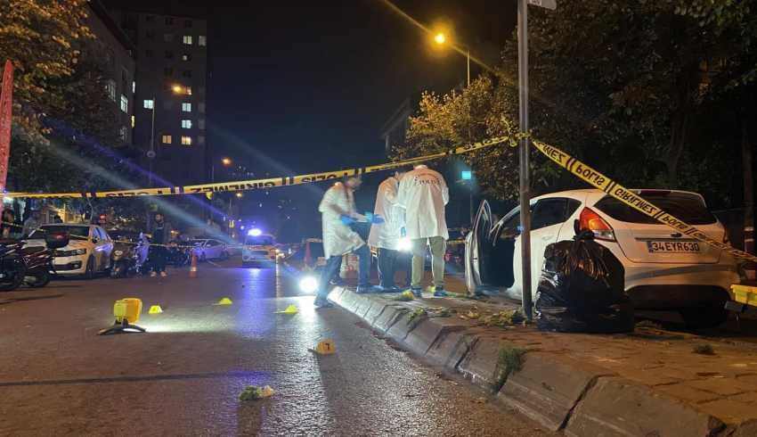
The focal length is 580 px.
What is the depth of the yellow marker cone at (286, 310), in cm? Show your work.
Opposite edges: (277, 311), (298, 311)
Actual size: about 32.6 cm
Size in pixels = 298 - 277 = 21 px
Depth = focal length * actual size / size in pixels = 580 * 32.6 / 21 = 900.4 cm
